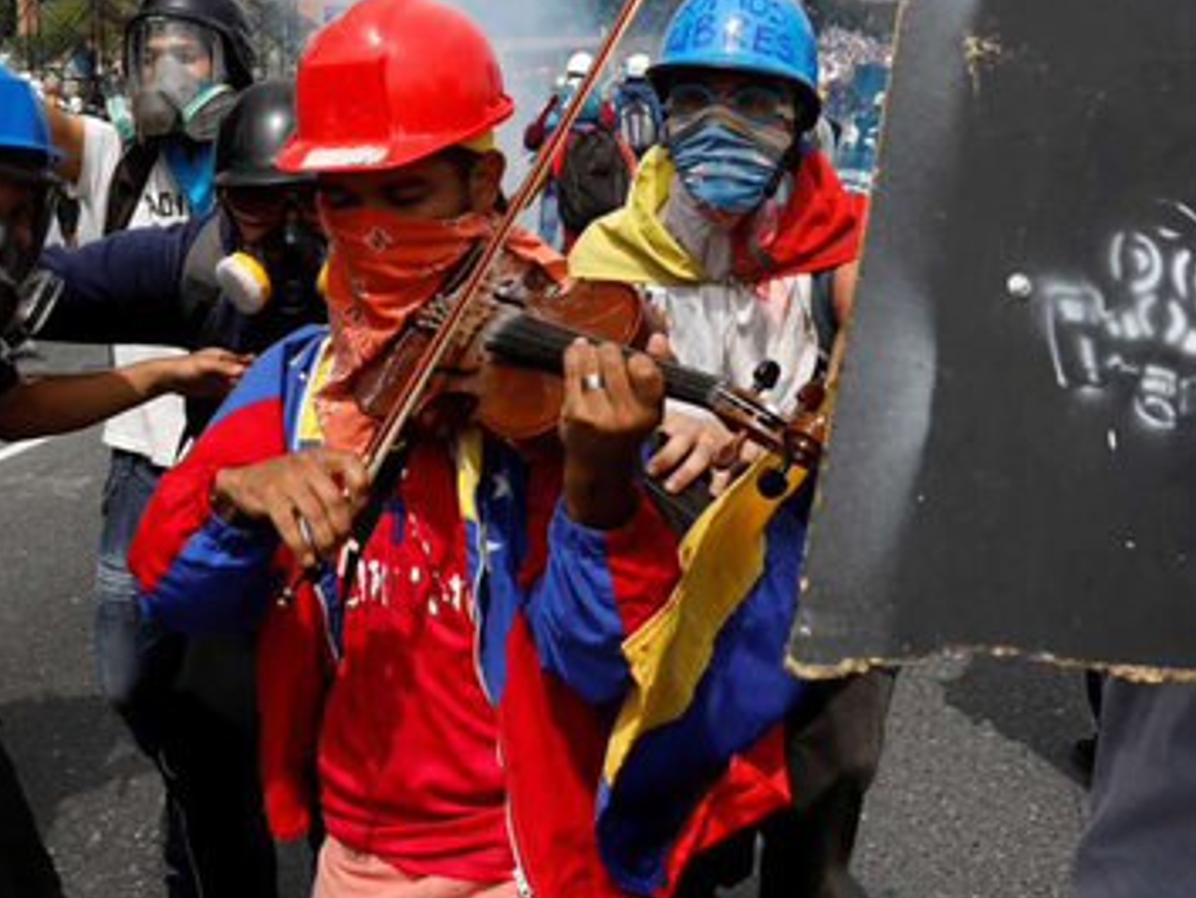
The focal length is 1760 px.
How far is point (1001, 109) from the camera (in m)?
1.372
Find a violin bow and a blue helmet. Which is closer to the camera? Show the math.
Violin bow: at (525, 194), depth ≈ 190.9 cm
Blue helmet: at (744, 38), depth ≈ 282.5 cm
Compare the depths: 190.9 < 282.5
Closer to the camera: violin bow
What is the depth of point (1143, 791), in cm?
171.1
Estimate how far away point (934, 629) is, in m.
1.341
